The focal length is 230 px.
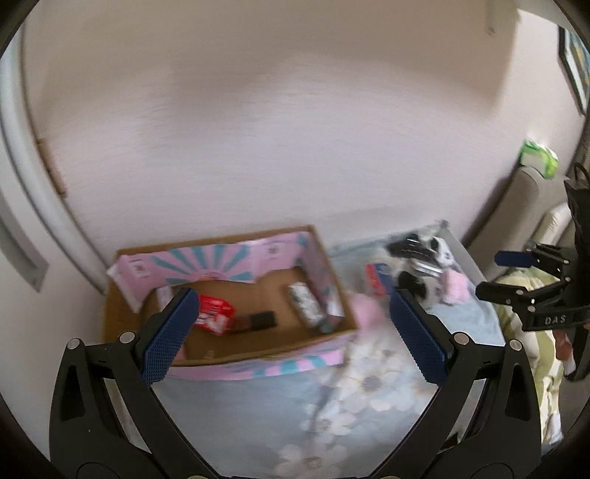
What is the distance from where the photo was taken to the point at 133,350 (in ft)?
0.188

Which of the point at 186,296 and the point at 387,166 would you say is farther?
the point at 387,166

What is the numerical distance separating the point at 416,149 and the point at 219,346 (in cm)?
43.5

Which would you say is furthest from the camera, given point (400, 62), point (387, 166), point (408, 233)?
point (408, 233)

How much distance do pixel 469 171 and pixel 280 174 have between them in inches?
16.26

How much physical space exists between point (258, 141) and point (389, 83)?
0.192m

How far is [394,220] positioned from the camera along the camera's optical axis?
1.379ft

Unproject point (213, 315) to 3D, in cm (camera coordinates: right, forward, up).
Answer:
(-11.5, 30.0, -10.8)

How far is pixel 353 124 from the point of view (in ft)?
0.857

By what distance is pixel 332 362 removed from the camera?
0.933 feet

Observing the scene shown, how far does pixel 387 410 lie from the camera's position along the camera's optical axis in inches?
9.00

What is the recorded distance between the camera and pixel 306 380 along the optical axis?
0.874ft

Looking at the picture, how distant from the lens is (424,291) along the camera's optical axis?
1.144ft

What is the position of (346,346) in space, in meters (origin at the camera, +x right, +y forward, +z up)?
(0.077, 0.302, -0.156)

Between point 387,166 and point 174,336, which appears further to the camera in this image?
point 387,166

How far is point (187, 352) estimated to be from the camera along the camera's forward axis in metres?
0.277

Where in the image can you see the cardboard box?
(228, 294)

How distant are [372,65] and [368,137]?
10.6 centimetres
